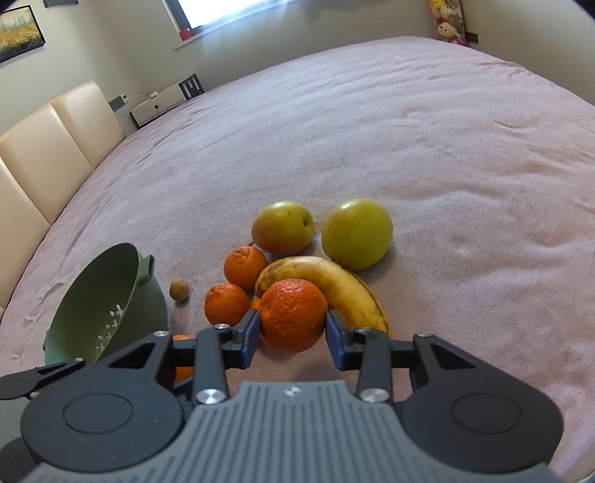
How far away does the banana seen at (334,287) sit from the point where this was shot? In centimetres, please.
21.9 centimetres
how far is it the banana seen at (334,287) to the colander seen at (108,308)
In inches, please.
13.2 inches
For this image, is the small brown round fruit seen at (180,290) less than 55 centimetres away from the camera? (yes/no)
yes
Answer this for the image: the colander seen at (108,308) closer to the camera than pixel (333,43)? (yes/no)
yes
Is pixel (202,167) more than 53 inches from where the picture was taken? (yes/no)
no
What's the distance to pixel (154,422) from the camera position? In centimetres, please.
4.3 centimetres
